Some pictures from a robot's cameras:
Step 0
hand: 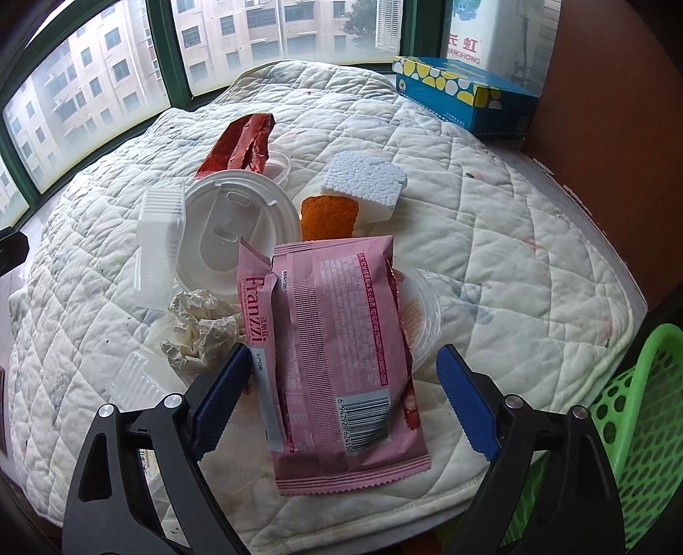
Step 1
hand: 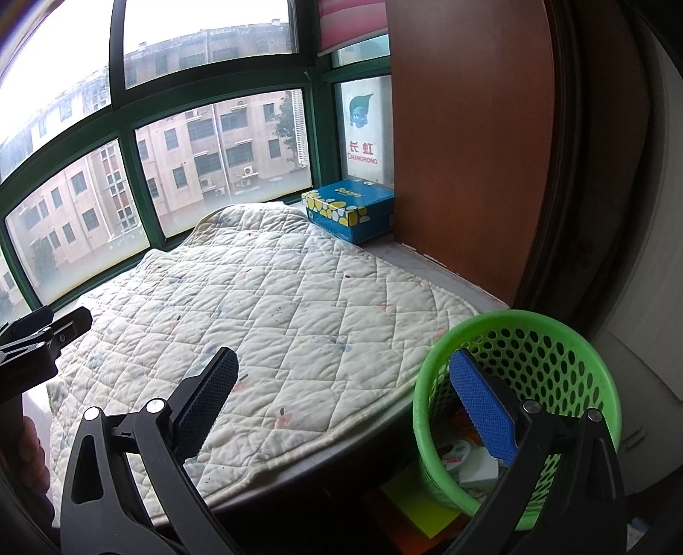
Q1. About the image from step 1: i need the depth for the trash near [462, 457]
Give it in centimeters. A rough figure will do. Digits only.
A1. 27

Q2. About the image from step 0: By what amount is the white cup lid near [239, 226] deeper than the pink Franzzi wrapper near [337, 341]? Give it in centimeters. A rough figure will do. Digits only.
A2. 4

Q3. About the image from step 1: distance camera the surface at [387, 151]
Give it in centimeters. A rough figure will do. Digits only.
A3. 97

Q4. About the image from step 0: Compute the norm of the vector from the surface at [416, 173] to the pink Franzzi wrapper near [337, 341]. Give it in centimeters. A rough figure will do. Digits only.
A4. 20

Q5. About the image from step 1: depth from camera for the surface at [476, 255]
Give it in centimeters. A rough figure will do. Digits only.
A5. 40

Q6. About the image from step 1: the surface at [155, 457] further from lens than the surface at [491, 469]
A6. nope

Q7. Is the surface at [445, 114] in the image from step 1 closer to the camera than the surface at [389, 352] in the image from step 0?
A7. nope

